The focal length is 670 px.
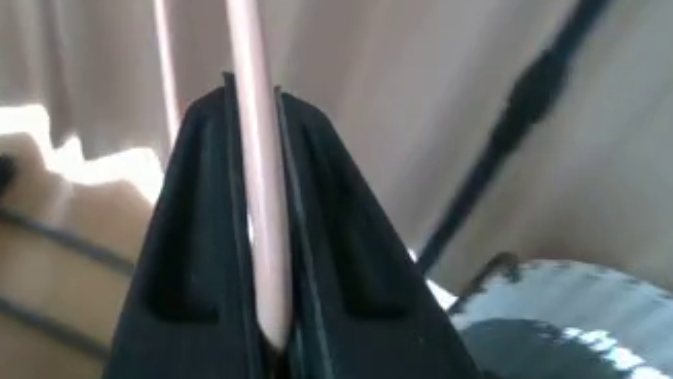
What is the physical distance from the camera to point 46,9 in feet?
3.203

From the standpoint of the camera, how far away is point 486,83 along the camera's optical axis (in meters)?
0.936

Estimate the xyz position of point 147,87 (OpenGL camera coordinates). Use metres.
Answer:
(-0.313, 0.169, -1.081)

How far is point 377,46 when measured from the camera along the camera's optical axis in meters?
0.916

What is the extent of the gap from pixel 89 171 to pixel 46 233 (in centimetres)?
15.0

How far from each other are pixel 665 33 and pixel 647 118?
0.449 feet

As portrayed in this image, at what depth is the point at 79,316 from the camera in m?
1.098

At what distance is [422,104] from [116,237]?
0.589 m

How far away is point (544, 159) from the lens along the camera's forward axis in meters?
1.026

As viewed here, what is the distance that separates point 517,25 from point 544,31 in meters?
0.030

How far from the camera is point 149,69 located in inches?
41.15

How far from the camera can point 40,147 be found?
1.235 metres

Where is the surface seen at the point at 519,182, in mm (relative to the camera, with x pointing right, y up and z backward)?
(269, 13, -1077)

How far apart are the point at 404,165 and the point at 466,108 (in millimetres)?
168

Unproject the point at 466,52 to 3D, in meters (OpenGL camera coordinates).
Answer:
(0.164, 0.177, -0.902)

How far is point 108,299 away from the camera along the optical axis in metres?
1.123

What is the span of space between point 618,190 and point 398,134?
312 mm

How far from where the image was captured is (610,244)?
1140 mm
